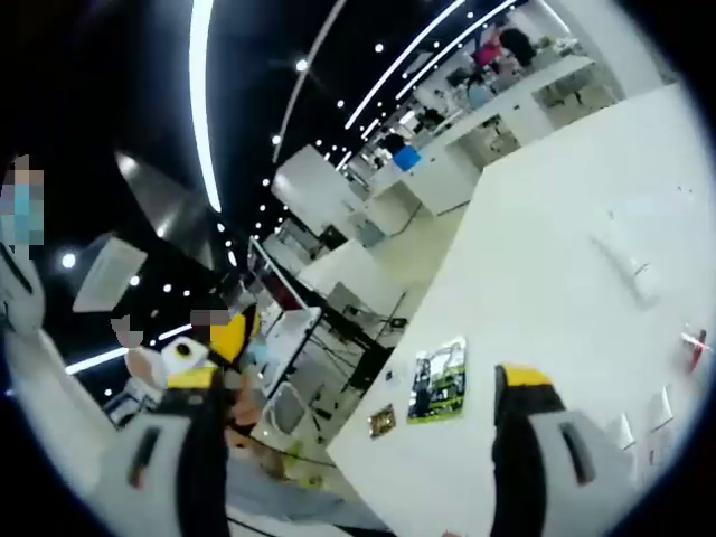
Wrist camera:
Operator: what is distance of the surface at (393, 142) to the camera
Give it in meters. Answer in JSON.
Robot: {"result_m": 4.53}
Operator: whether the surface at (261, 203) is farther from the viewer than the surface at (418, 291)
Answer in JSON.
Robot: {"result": true}
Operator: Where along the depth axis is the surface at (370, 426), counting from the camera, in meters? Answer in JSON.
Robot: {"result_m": 0.39}
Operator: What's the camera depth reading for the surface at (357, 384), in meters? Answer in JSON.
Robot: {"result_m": 1.56}
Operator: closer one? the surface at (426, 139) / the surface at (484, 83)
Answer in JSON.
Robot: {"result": "surface at (484, 83)"}
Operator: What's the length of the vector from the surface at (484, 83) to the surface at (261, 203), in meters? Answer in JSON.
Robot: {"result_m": 5.14}
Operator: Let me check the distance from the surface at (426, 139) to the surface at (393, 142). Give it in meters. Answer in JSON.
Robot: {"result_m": 0.88}
